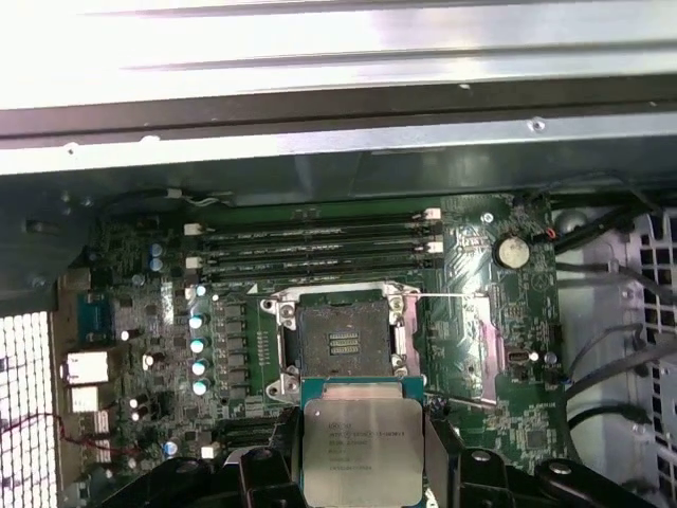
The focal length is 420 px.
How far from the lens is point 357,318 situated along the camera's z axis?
0.269m

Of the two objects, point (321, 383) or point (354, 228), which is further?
point (354, 228)

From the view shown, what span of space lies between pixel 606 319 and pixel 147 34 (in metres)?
0.377

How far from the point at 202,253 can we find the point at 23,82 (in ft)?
0.598

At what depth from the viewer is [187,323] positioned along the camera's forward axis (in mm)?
269

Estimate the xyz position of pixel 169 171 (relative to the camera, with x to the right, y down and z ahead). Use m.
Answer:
(-0.071, -0.037, 0.178)

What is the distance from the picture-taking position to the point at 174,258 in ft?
0.884

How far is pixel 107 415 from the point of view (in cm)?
25.1

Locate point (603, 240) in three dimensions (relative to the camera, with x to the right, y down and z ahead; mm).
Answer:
(189, -13, 295)

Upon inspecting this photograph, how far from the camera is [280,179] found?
0.672ft

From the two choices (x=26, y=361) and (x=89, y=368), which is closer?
(x=26, y=361)

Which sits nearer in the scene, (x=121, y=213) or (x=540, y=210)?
(x=121, y=213)

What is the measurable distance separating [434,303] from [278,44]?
0.678 feet

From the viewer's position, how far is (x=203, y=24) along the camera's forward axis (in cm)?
29.0

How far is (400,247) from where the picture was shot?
0.269 metres

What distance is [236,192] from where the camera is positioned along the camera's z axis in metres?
0.231

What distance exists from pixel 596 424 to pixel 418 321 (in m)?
0.147

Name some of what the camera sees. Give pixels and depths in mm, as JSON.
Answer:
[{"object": "socket", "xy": [344, 341], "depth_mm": 268}, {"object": "cpu", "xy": [362, 442], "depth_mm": 149}]
